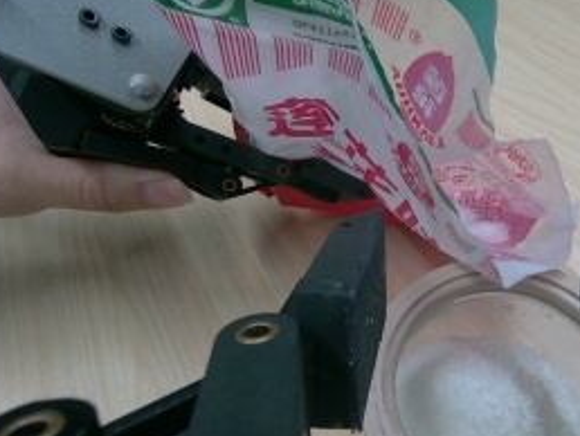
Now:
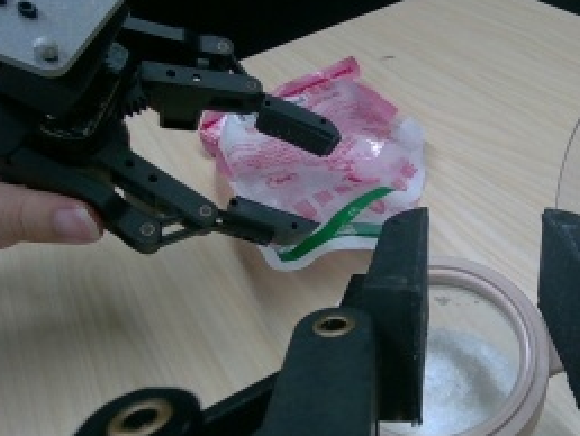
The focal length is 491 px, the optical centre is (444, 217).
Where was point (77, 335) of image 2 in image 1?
[73, 282]
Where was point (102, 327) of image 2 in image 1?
[101, 275]
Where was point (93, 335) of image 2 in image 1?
[90, 284]
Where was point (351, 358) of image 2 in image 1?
on the gripper
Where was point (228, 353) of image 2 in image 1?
hidden
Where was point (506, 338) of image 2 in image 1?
out of view
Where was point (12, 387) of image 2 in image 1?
out of view
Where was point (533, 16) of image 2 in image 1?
out of view
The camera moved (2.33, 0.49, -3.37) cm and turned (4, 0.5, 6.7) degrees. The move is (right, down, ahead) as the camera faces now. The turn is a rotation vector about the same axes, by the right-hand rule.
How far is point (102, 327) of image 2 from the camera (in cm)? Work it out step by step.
In image 1: (101, 275)
Lens distortion: small
With the camera's turn undone = (101, 275) rotated by (-4, -0.5, -6.7) degrees = (101, 351)
Shift in y = 351 - 327 = 24 px
Pixels from centre = 351 - 217 = 134 px
Depth = (focal length * move down - pixels from centre * move ahead) / shift = (491 * 0.49 - 134 * (-3.37)) / 24 = (240.59 - (-451.58)) / 24 = 692.17 / 24 = 28.8 cm
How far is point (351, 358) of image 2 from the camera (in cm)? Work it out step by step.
In image 1: it moves with the camera, so can't triangulate
Estimated depth: about 6.2 cm
